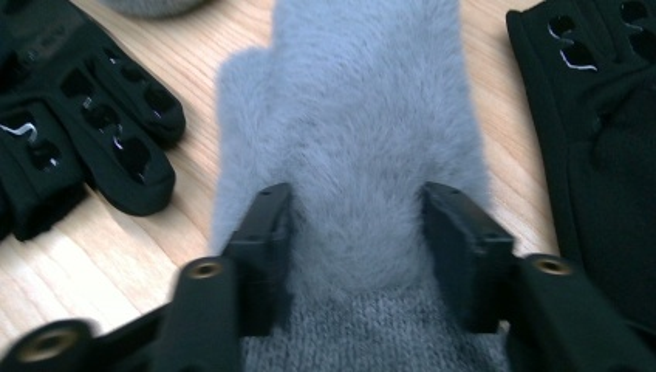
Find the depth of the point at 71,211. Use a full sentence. In camera coordinates, the point at 71,211 has a depth of 12.8 cm.
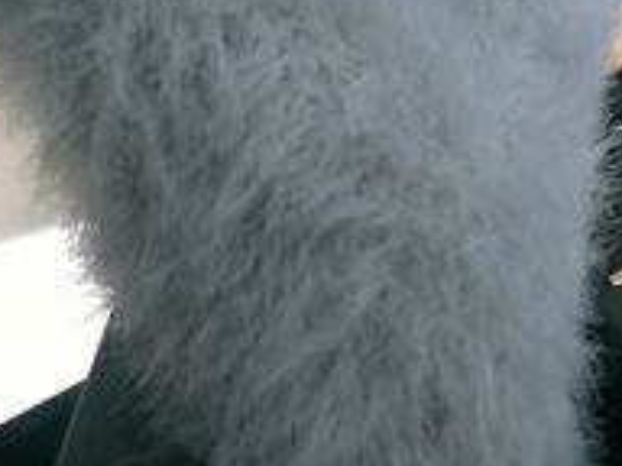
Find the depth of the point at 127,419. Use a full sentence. In camera coordinates, the point at 127,419 has a depth of 6.5 cm.
